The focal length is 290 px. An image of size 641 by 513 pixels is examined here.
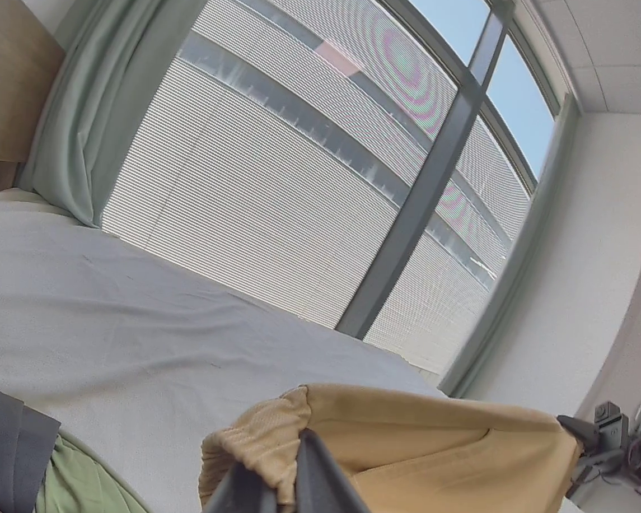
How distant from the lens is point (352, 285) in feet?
5.05

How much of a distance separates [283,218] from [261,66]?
2.136 ft

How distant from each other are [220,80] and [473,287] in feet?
6.12

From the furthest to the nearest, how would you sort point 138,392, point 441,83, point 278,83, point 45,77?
point 441,83 > point 278,83 > point 45,77 > point 138,392

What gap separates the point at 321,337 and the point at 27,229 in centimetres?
100.9

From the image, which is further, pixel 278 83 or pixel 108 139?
pixel 278 83

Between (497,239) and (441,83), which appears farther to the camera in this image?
(497,239)

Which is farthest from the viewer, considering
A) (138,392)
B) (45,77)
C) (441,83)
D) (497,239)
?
(497,239)

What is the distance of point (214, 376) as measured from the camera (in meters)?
0.44

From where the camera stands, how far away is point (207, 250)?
1.12m

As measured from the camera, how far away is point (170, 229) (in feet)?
3.36

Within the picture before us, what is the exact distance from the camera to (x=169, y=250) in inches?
41.10

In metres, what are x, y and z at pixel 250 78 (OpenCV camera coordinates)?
(-0.261, -0.722, 1.049)

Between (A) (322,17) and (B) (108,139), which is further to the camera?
(A) (322,17)

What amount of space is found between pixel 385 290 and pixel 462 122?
1.02 metres

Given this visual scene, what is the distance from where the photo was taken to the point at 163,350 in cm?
41.3

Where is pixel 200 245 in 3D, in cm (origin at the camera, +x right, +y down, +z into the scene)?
(-48.1, -5.1, 110.1)

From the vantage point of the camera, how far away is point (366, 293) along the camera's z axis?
1525mm

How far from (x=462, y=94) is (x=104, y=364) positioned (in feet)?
6.57

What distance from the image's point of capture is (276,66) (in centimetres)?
108.7

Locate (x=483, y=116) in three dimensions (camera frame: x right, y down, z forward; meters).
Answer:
(1.038, -0.878, 1.639)

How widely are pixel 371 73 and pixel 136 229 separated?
4.191 feet

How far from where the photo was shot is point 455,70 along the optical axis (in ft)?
4.90
